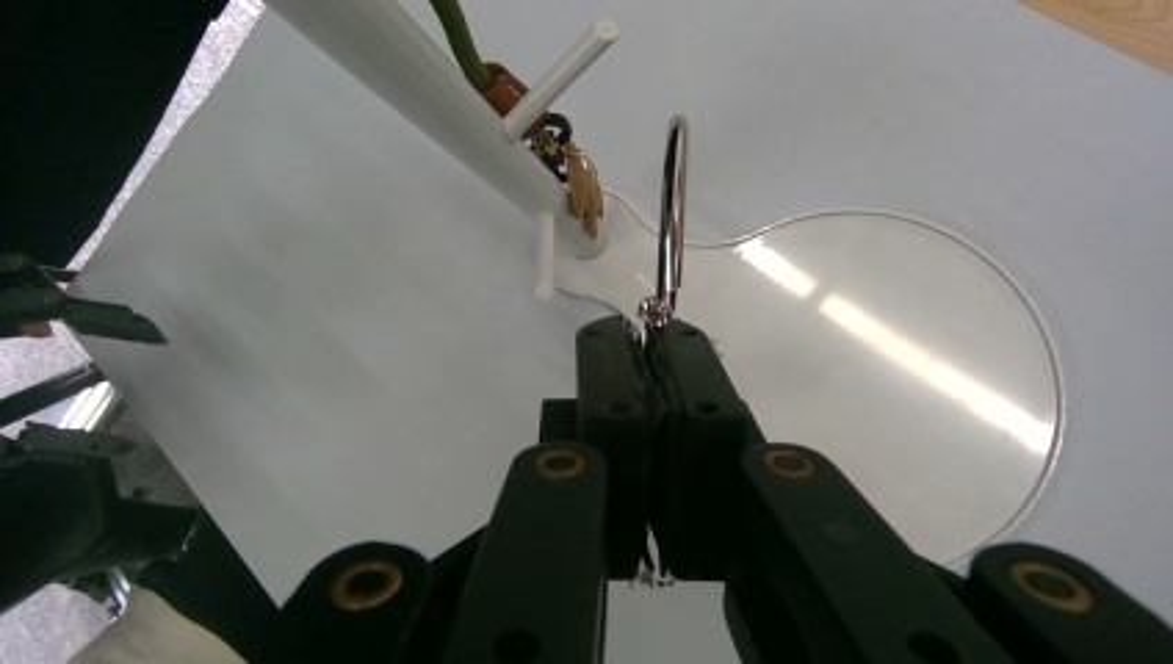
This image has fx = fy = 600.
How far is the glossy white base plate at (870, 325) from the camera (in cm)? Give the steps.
True span ≈ 16.3 cm
Opposite edges: (737, 240), (1044, 475)
Apparent span = √((1044 - 737)² + (475 - 240)²) = 387 px
Distance from the camera = focal length · true span / apparent span = 600 · 16.3 / 387 = 25.3 cm
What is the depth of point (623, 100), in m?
0.333
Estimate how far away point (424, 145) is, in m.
0.370
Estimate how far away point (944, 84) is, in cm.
28.5
